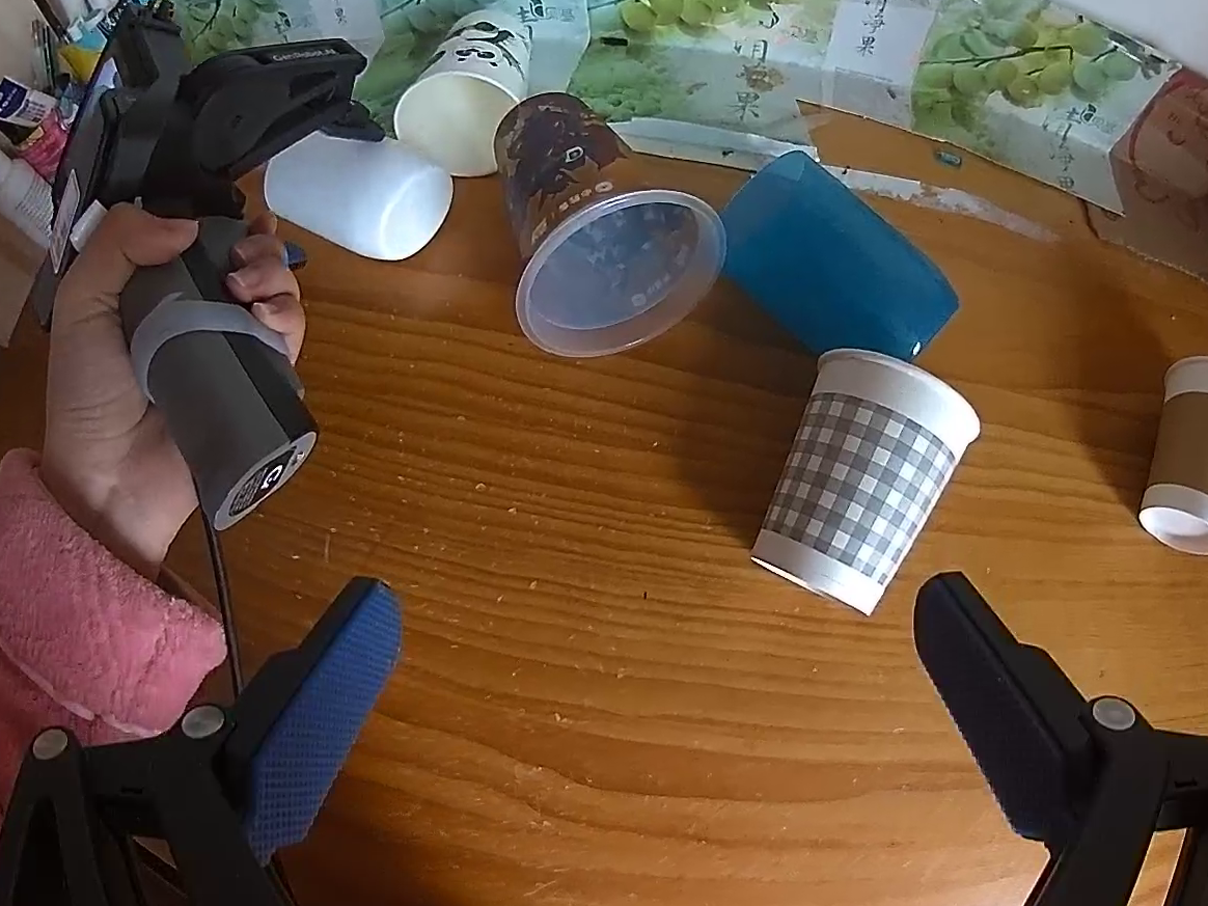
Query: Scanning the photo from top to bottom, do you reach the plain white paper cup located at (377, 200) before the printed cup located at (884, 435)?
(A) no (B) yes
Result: (B)
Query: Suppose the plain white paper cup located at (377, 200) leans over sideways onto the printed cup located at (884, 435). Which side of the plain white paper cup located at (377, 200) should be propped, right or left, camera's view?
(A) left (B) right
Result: (B)
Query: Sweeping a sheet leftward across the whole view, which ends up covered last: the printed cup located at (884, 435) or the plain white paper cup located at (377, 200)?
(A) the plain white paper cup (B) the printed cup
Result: (A)
